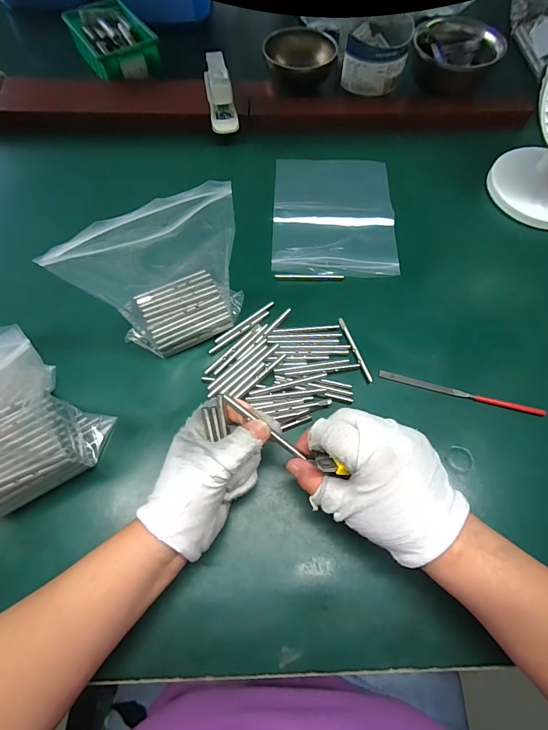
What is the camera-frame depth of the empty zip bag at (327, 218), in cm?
47.2
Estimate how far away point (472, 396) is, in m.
0.367
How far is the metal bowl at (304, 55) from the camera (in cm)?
57.4
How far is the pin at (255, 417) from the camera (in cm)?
28.2
